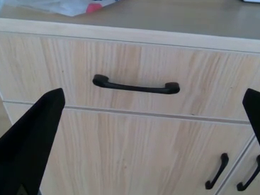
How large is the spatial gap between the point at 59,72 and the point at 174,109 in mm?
186

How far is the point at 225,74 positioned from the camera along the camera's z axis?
321mm

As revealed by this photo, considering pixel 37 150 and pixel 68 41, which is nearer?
pixel 37 150

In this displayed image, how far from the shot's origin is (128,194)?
568 mm

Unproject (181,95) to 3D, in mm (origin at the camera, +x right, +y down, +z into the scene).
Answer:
(79, -3, 352)

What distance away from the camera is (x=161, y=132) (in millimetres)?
411

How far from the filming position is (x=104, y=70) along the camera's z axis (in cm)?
33.6

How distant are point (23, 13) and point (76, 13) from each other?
0.07 metres

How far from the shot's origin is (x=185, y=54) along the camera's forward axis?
307mm

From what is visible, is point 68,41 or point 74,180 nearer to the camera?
point 68,41

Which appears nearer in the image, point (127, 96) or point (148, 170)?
point (127, 96)

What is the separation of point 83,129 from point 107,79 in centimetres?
12.8

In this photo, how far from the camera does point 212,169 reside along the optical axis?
469 mm

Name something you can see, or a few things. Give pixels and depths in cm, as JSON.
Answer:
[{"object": "black handle", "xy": [135, 86], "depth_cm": 33.3}]

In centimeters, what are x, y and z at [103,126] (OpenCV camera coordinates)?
(-4.6, 5.2, 41.3)

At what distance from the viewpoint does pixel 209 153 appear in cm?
43.6

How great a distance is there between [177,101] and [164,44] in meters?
0.10

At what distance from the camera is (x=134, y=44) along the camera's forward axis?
30.5cm
